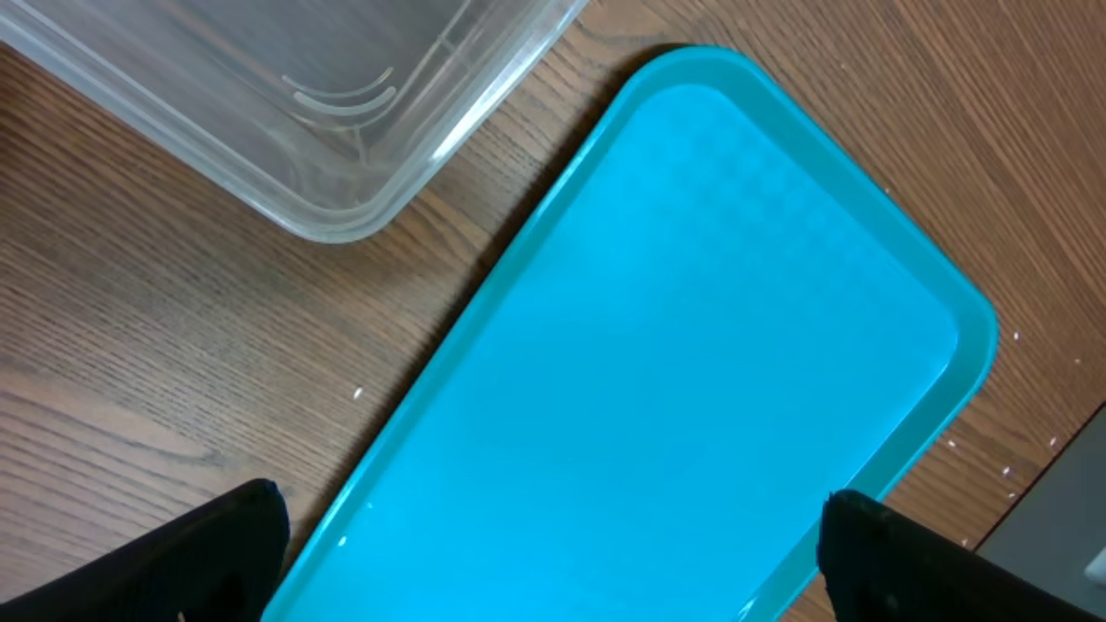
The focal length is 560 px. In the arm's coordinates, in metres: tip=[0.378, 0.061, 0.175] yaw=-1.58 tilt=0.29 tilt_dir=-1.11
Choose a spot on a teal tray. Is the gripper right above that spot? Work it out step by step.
Teal tray: pixel (716, 353)
Spot straight below the gripper: (452, 262)
Offset right in the picture ~ 0.142 m
Offset up in the picture ~ -0.060 m
Picture right, in the arm's axes = (cos(yaw), sin(yaw)) = (cos(-1.58), sin(-1.58)) = (-0.009, -1.000)
Picture up, in the arm's axes = (-sin(yaw), cos(yaw)) = (1.000, -0.009)
Move = offset right * picture right + offset up * picture up = 0.142 * (-0.009, -1.000) + (-0.060) * (1.000, -0.009) = (-0.061, -0.141) m
New position = tip + move = (0.378, 0.061) + (-0.061, -0.141) = (0.317, -0.080) m
Length of the move = sqrt((-0.061)**2 + (-0.141)**2) = 0.154 m
Lined up (within 0.02 m)? 0.154 >= 0.02, so no
